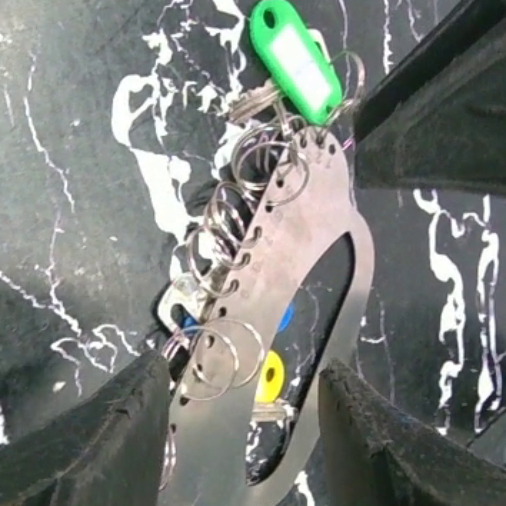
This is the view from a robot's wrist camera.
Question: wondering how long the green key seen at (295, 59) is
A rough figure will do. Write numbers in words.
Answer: Forty-seven millimetres.

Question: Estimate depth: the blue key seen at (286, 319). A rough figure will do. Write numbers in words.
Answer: Two hundred twenty-nine millimetres.

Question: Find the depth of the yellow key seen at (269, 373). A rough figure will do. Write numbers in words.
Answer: Two hundred twenty-seven millimetres.

